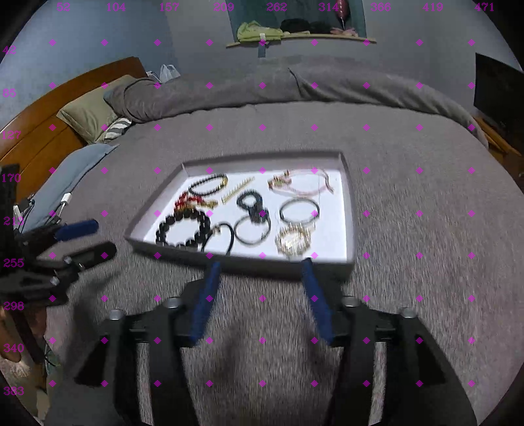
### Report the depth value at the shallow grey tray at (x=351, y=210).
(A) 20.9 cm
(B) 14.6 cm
(A) 20.9 cm

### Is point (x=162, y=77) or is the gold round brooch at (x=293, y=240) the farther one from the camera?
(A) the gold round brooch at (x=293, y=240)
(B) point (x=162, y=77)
(B) point (x=162, y=77)

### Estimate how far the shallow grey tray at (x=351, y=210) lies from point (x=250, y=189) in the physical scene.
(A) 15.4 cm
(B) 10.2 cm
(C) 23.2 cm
(A) 15.4 cm

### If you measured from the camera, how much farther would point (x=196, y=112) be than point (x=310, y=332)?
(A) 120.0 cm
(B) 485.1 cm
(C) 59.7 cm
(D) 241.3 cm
(C) 59.7 cm

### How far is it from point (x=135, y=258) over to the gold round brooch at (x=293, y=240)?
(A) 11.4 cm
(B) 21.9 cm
(B) 21.9 cm

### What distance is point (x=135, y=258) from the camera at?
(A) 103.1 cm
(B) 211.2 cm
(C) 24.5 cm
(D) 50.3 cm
(C) 24.5 cm

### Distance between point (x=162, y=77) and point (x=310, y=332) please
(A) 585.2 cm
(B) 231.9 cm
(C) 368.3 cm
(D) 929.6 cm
(B) 231.9 cm

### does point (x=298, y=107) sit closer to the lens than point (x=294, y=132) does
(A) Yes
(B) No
(B) No

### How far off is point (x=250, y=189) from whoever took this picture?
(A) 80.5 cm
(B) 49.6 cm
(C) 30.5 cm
(C) 30.5 cm

